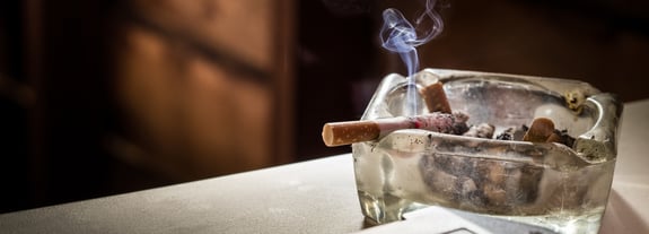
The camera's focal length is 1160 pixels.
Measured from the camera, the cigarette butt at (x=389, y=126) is 416 mm away.
